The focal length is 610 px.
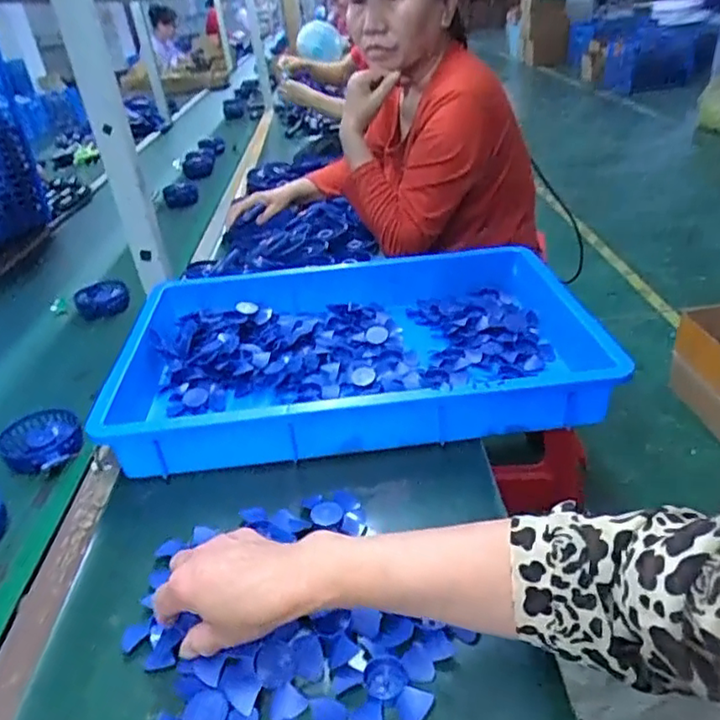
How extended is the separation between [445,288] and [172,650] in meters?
0.609

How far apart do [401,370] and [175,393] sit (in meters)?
0.282

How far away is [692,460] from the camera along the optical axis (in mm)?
1511

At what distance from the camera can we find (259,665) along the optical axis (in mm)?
450

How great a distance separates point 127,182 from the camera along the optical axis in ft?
2.662

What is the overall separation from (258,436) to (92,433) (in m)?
0.163

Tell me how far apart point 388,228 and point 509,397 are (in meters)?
0.544

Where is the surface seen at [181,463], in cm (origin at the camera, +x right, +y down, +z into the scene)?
(-18.5, 10.7, 63.4)

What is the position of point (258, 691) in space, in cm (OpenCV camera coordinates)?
(-7.3, 23.6, 43.6)

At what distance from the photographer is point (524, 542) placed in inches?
15.86

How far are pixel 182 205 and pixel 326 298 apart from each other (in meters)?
0.757

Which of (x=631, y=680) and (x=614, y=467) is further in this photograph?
(x=614, y=467)

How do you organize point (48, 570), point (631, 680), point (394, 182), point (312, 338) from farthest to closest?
point (394, 182) → point (312, 338) → point (48, 570) → point (631, 680)

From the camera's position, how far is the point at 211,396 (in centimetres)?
75.3

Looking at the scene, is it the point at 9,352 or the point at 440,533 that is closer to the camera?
the point at 440,533

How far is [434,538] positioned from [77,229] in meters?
1.208

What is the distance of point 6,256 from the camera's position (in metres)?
1.215

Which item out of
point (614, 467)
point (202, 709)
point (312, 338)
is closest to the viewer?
point (202, 709)

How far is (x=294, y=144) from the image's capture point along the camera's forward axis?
2.134 meters

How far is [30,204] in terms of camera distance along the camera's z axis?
1.325 m

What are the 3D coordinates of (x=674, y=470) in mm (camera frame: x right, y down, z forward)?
(785, 275, 1527)

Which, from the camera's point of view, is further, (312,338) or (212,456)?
(312,338)

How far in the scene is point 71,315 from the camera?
1.047 meters
